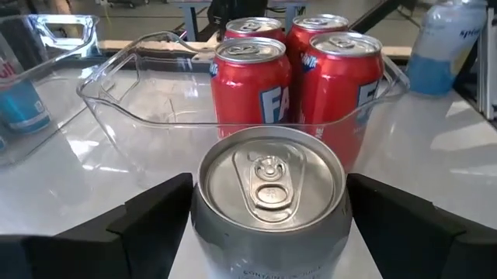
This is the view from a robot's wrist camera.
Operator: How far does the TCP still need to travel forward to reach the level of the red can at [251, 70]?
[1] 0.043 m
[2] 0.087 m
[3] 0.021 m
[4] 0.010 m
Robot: 2
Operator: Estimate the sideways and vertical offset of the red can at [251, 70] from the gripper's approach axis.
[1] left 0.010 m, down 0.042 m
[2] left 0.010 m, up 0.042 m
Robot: 2
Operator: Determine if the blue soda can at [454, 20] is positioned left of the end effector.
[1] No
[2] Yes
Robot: 1
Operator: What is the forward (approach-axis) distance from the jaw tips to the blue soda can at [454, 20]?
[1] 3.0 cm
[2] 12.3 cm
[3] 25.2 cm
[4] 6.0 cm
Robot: 3
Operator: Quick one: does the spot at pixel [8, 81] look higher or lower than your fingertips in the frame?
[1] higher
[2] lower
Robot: 1
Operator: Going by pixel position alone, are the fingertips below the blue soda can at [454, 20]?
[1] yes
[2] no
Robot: 1
